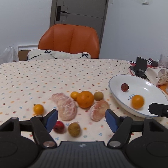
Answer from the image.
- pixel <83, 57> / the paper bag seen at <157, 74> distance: 49.2 cm
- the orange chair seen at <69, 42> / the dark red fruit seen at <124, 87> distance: 65.4 cm
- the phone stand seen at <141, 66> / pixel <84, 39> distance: 47.8 cm
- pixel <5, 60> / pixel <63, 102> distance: 146.3 cm
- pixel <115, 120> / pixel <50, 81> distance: 29.0 cm
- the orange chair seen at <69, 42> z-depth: 84.3 cm
